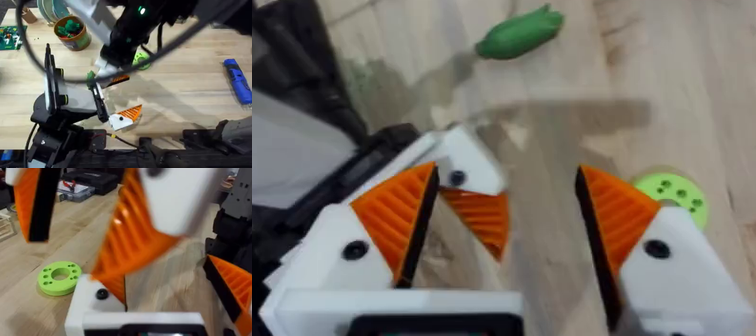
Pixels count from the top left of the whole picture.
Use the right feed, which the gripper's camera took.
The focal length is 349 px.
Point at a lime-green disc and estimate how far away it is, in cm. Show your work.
Pixel: (674, 193)
Endpoints: (648, 174), (708, 212)
Size in pixels = sqrt((708 - 648)^2 + (212 - 174)^2) = 71 px
True size ≈ 7.2 cm
Distance from the camera = focal length * true size / size in pixels = 349 * 7.2 / 71 = 35.4 cm
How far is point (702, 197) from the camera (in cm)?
36.2
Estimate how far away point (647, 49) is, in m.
0.364
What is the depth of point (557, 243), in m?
0.407
